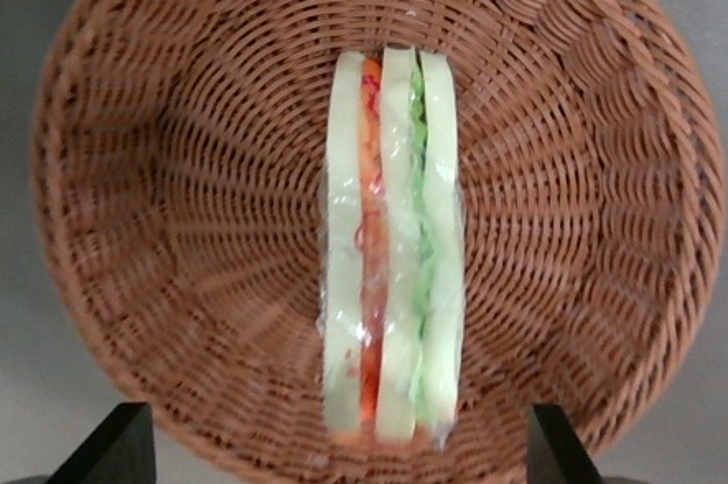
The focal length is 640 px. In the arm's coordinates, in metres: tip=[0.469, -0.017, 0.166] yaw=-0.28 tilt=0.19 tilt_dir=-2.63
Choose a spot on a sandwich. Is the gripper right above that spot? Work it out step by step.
Sandwich: pixel (392, 241)
Spot straight below the gripper: (379, 314)
Error right in the picture ≈ 0.002 m
Error up in the picture ≈ 0.020 m
Picture right, in the arm's axes = (cos(yaw), sin(yaw)) = (cos(-0.28), sin(-0.28)) = (0.961, -0.276)
Picture up, in the arm's axes = (-sin(yaw), cos(yaw)) = (0.276, 0.961)
Move = error right * picture right + error up * picture up = 0.002 * (0.961, -0.276) + 0.020 * (0.276, 0.961) = (0.007, 0.019) m
Target = tip + move = (0.469, -0.017) + (0.007, 0.019) = (0.476, 0.002) m
Length of the move = sqrt(0.007^2 + 0.019^2) = 0.02025 m
Lined up (within 0.02 m)? 0.02025 >= 0.02, so no
